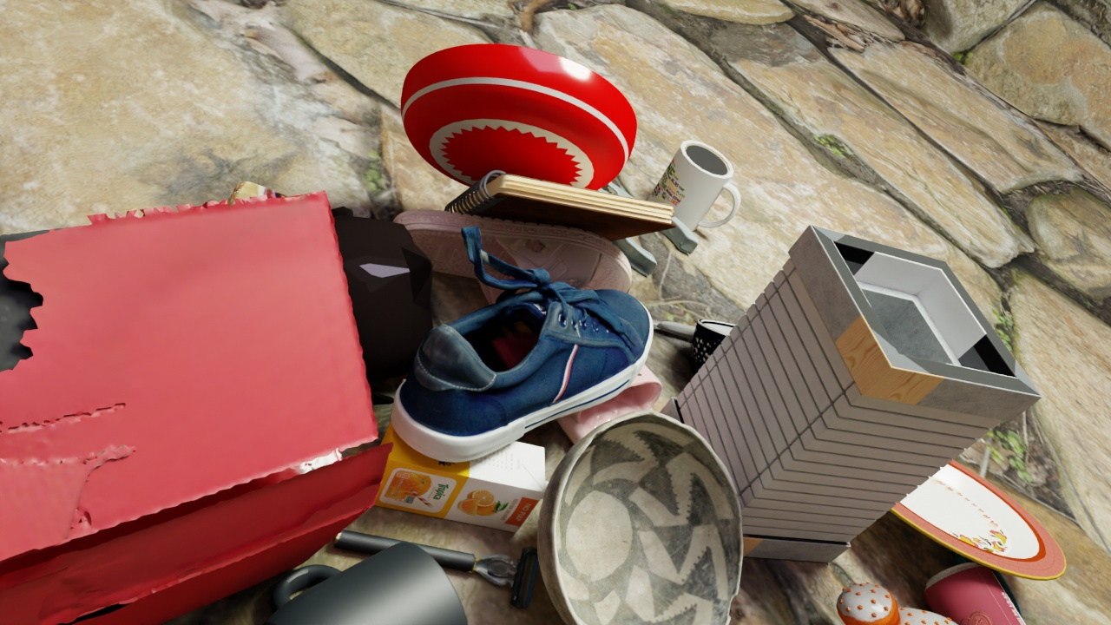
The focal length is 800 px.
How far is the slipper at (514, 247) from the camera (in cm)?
74.3
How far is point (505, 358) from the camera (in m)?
0.564
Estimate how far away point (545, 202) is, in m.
0.741
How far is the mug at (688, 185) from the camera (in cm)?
101.0
